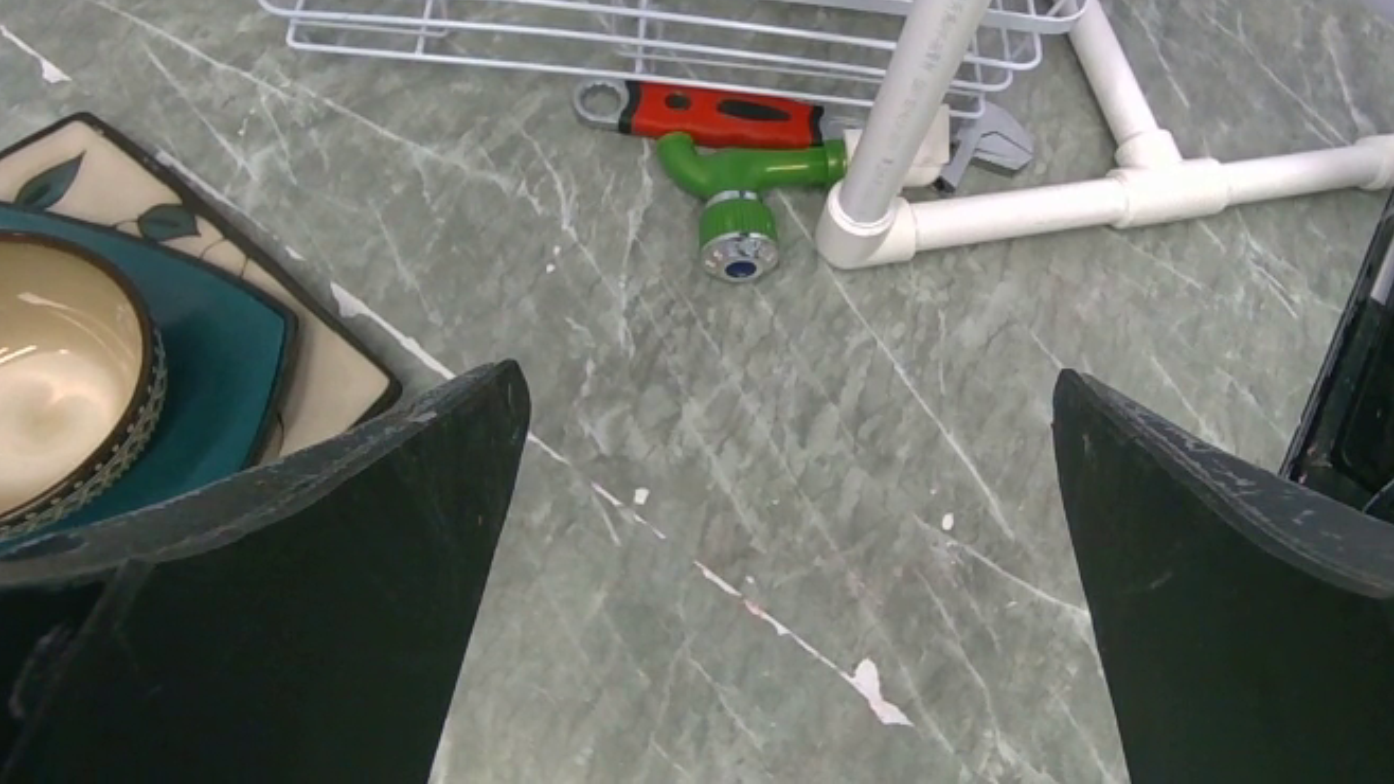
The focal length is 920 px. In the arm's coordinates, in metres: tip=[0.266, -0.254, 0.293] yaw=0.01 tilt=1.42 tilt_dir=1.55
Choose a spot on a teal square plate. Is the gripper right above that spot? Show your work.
Teal square plate: at (223, 323)
Spot straight below the gripper: (690, 645)
Error right in the picture: about -0.204 m
Error up in the picture: about 0.111 m
Picture right, in the arm's axes = (cos(yaw), sin(yaw)) = (cos(0.01), sin(0.01)) = (1.000, 0.010)
Picture up, in the arm's axes = (-sin(yaw), cos(yaw)) = (-0.010, 1.000)
Move = error right * picture right + error up * picture up = -0.204 * (1.000, 0.010) + 0.111 * (-0.010, 1.000) = (-0.205, 0.109) m
Goal = tip + move = (0.266, -0.254) + (-0.205, 0.109) = (0.061, -0.145) m
Distance to move = sqrt((-0.205)^2 + 0.109^2) = 0.232 m
Lined up (within 0.02 m)? 0.232 >= 0.02, so no
